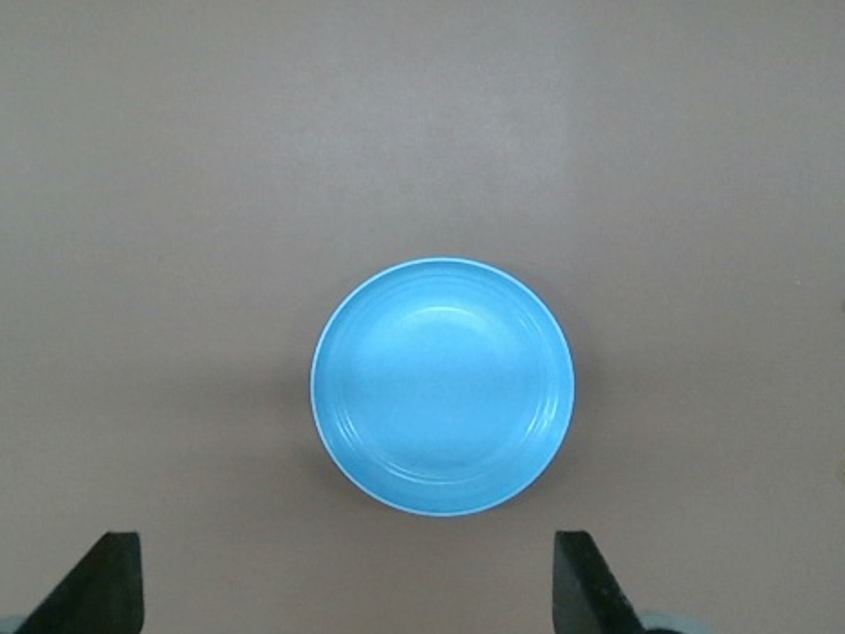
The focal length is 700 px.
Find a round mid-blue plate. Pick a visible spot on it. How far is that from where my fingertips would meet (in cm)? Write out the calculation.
Where the fingertips would meet: pixel (350, 547), depth: about 16.4 cm
Round mid-blue plate: pixel (443, 369), depth: about 53.9 cm
Forward = object depth - fingertip depth = 53.9 - 16.4 = 37.5 cm
Right of the fingertips: about 4.8 cm
Down from the fingertips: about 0.5 cm
Total distance = sqrt(forward^2 + right^2 + down^2) = sqrt(37.5^2 + 4.8^2 + 0.5^2) = 37.8 cm
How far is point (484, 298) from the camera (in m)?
0.529
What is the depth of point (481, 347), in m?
0.537
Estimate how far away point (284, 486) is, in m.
0.560
